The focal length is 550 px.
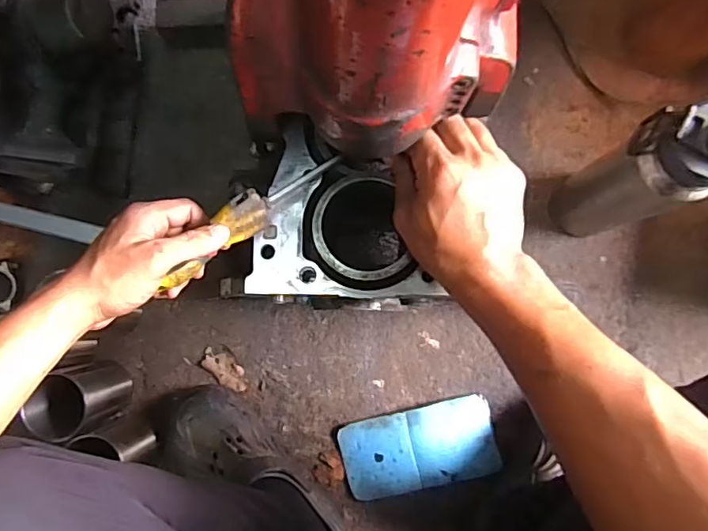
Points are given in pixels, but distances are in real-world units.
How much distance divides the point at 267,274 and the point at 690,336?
0.558 m

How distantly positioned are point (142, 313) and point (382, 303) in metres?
0.329

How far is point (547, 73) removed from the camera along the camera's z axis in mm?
763

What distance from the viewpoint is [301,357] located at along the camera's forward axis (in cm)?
71.7

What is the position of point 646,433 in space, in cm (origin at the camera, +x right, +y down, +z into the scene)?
(15.1, 9.1, 31.3)

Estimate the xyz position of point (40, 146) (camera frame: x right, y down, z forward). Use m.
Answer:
(-0.345, -0.129, 0.572)

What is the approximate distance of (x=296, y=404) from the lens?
71.0cm

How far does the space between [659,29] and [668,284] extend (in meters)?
0.294

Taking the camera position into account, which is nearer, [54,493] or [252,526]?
[54,493]

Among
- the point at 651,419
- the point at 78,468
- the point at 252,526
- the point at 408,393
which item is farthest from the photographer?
the point at 408,393

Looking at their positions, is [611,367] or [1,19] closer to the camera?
[611,367]

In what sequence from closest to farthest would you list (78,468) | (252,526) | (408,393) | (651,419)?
(651,419) → (78,468) → (252,526) → (408,393)

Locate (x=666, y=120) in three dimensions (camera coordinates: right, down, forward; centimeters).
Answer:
(25.4, -11.7, 51.7)

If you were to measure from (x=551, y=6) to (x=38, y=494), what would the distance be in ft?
2.638

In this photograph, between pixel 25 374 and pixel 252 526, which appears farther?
pixel 252 526

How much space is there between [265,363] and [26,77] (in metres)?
0.436

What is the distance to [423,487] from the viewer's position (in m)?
0.696

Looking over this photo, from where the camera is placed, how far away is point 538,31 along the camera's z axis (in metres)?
0.766

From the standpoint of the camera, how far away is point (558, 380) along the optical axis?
0.345 meters

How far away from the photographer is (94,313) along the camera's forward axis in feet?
1.183

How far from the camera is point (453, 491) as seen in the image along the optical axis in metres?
0.701

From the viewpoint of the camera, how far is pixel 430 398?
0.718m

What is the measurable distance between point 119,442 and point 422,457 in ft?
1.223
